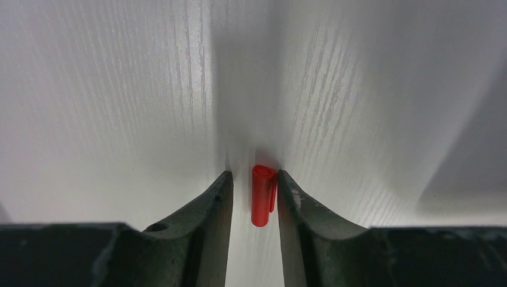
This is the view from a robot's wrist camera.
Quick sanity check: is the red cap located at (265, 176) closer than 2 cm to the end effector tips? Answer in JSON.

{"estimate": true}

